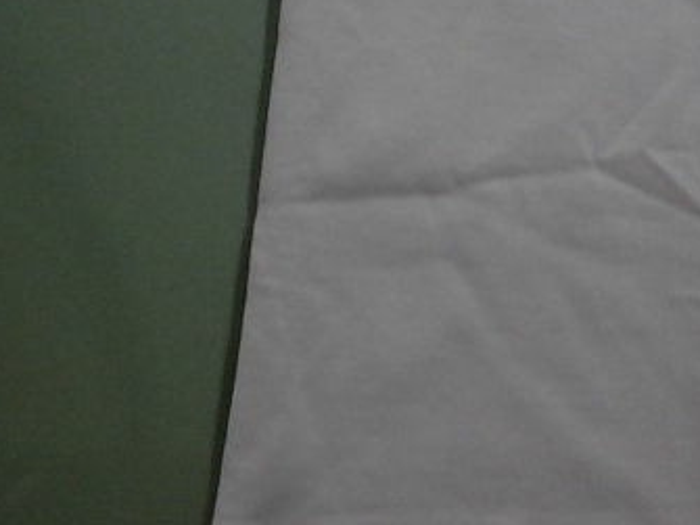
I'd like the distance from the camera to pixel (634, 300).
Approximately 21.1 centimeters.
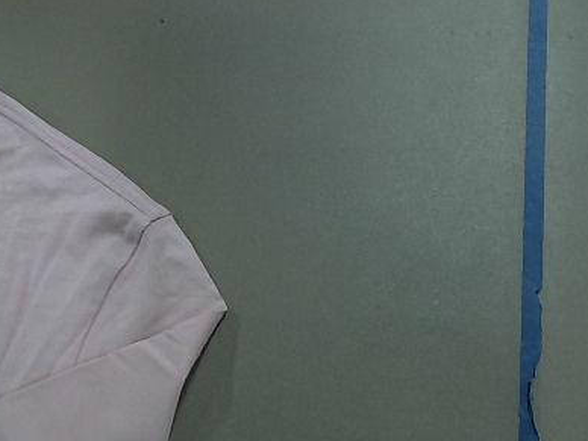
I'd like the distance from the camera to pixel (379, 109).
Approximately 38.7 centimeters.
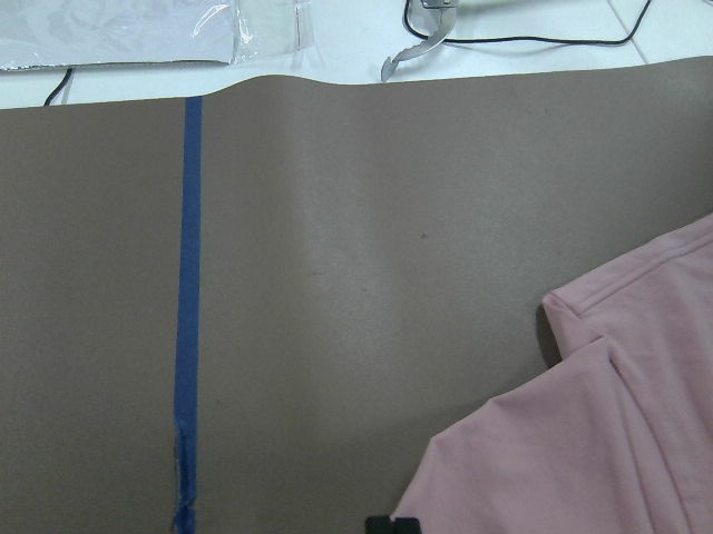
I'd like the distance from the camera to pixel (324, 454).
Approximately 21.8 centimeters.
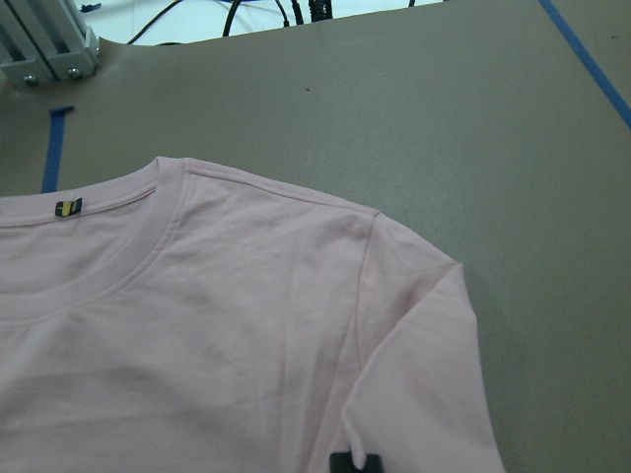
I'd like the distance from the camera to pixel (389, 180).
Approximately 29.8 centimeters.
